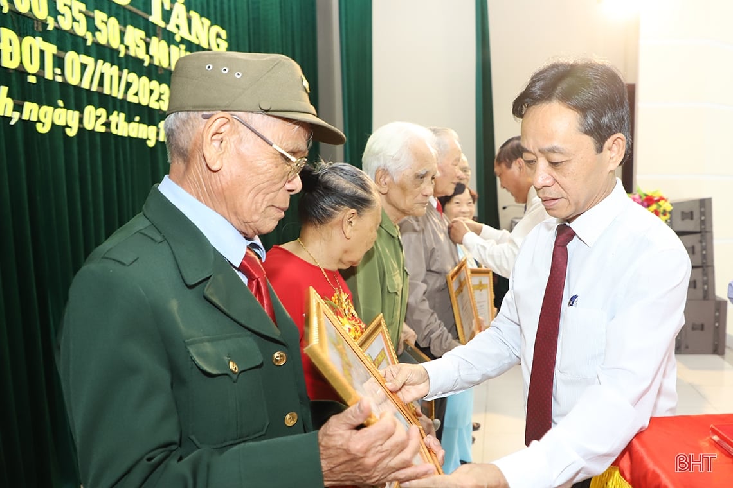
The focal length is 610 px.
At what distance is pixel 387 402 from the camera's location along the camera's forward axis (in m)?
1.35

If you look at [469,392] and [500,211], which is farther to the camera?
[500,211]

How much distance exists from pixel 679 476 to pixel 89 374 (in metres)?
1.00

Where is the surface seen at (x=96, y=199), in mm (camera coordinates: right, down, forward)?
(-1387, -229, 3152)

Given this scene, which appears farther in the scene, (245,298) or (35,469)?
(35,469)

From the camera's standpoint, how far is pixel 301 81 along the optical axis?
4.34 ft

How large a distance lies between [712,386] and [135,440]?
16.4 ft

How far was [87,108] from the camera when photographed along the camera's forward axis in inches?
117

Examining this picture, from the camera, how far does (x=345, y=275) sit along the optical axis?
2424 millimetres

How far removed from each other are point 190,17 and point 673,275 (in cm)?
361

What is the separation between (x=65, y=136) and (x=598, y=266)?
248cm

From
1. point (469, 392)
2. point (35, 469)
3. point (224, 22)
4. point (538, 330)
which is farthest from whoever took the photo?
point (224, 22)

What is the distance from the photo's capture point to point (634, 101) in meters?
6.52

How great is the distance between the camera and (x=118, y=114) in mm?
3287

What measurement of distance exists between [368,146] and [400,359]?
994 millimetres

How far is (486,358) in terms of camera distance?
1.81 m

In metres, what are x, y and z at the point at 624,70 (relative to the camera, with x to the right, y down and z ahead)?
(3.07, -2.07, 7.31)

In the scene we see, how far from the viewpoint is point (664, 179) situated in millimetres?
6305

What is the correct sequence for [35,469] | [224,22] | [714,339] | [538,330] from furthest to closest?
[714,339] → [224,22] → [35,469] → [538,330]

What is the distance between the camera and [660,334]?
134 centimetres

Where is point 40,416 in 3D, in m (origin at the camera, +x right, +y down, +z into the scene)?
(-1.44, 0.77, 2.72)

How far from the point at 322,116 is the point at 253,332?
19.5ft

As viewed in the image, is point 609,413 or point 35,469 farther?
point 35,469
